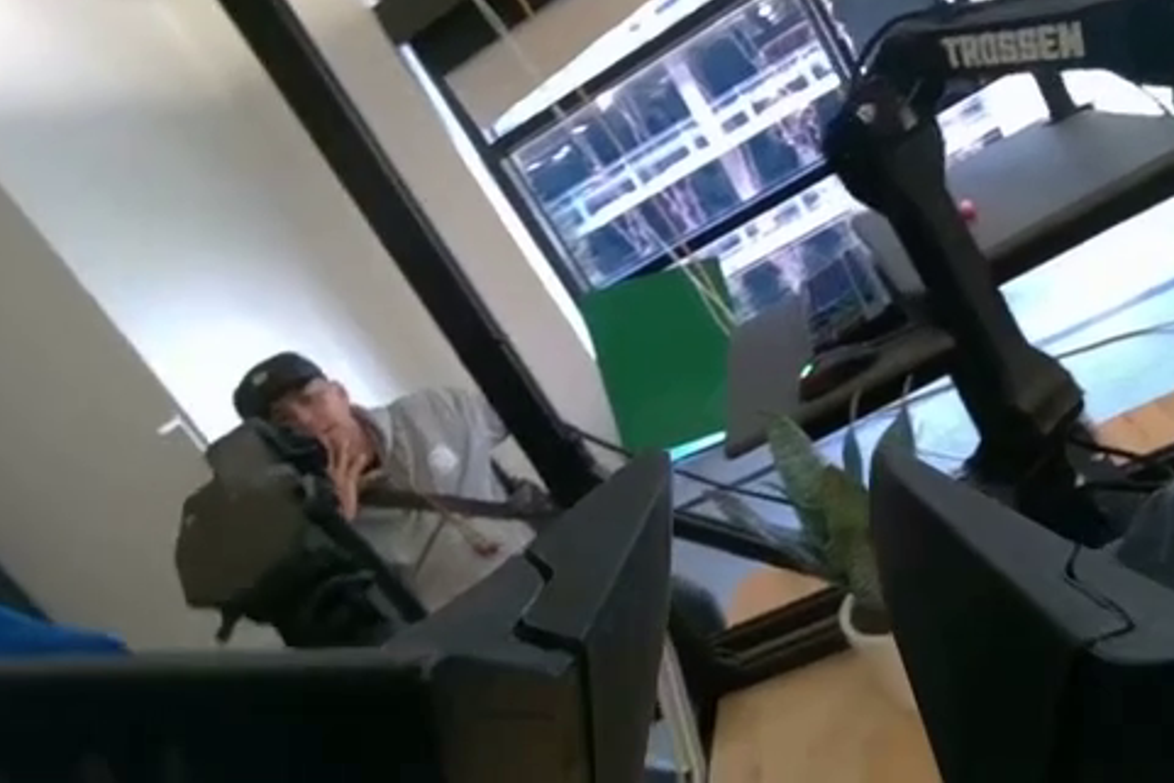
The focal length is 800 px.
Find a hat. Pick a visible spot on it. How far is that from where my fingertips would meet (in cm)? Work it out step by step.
Where the fingertips would meet: at (782, 479), depth ≈ 10.9 cm
Hat: at (289, 369), depth ≈ 146.0 cm
Forward = object depth - fingertip depth = 146.0 - 10.9 = 135.1 cm
Right of the fingertips ≈ -78.0 cm
Down from the fingertips ≈ 2.8 cm
Distance = √(forward² + right² + down²) = √(135.1² + (-78.0)² + 2.8²) = 156.0 cm
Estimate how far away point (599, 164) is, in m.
3.530
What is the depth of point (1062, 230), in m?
1.044
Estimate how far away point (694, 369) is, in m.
3.496
